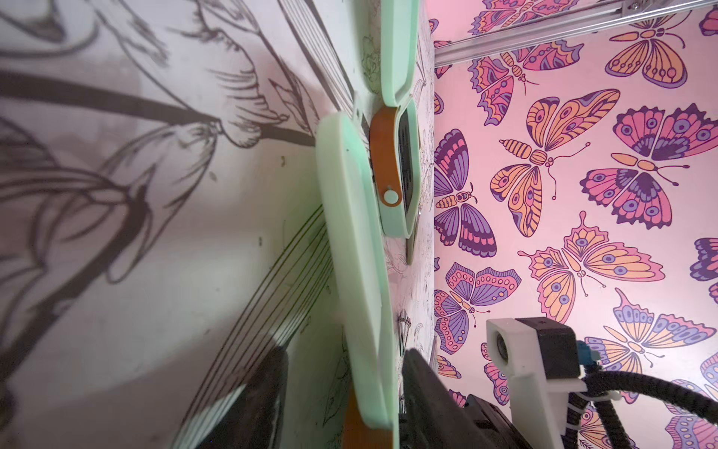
**Which is closer to where the photo was taken from, the point at (x=413, y=199) or the point at (x=193, y=130)?
[A] the point at (x=413, y=199) [B] the point at (x=193, y=130)**
[B] the point at (x=193, y=130)

**What's the camera's distance to the point at (x=249, y=286)?
[A] 13 centimetres [B] 4 centimetres [C] 6 centimetres [D] 8 centimetres**
[D] 8 centimetres

**In this photo, does the point at (x=591, y=186) lie less than 26 centimetres from the point the shot was taken from?
[A] Yes [B] No**
[B] No

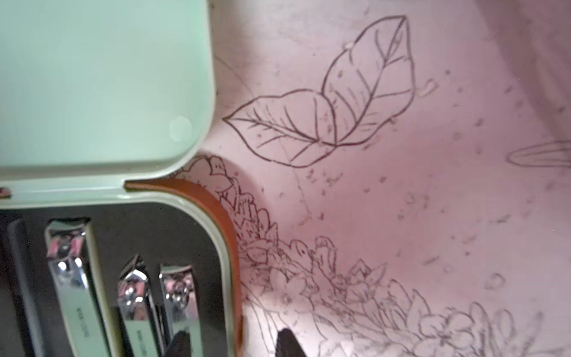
**Which is closer to where the photo was taken from, the point at (x=333, y=203) or the point at (x=198, y=142)?
[A] the point at (x=198, y=142) [B] the point at (x=333, y=203)**
[A] the point at (x=198, y=142)

**What's the camera's distance to the point at (x=429, y=116)?
[A] 11 centimetres [B] 98 centimetres [C] 23 centimetres [D] 47 centimetres**
[A] 11 centimetres

**In this photo, does the point at (x=491, y=326) lie less than 26 centimetres from the point the shot was taken from?
[A] No [B] Yes**
[B] Yes

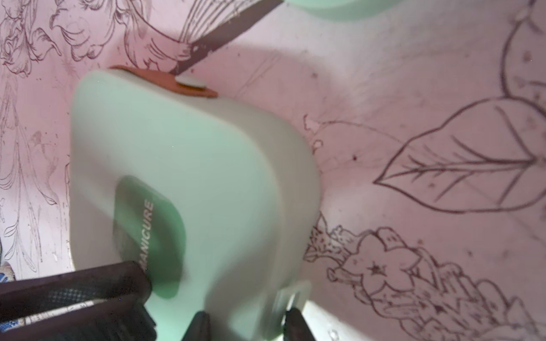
**Which is closer to where the photo was taken from, the point at (x=397, y=138) or the point at (x=53, y=247)?
[A] the point at (x=53, y=247) [B] the point at (x=397, y=138)**
[B] the point at (x=397, y=138)

**What's the camera's distance to the point at (x=22, y=162)?
[A] 11 centimetres [B] 21 centimetres [C] 80 centimetres [D] 41 centimetres**
[B] 21 centimetres

**In this photo, does the point at (x=183, y=286) lie less than 16 centimetres from the point the shot was taken from?
[A] Yes [B] No**
[A] Yes

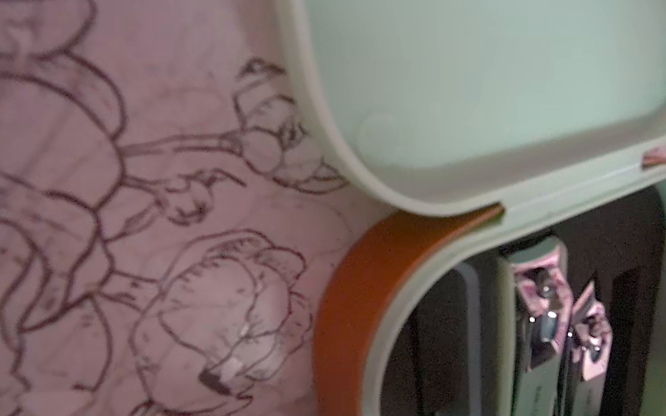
**What's the camera's distance to the point at (x=415, y=95)?
[A] 4 centimetres [B] 8 centimetres [C] 17 centimetres**
[B] 8 centimetres

**In this photo, does the point at (x=84, y=299) lie less than 4.2 centimetres from the point the shot was taken from?
[A] No [B] Yes**
[A] No

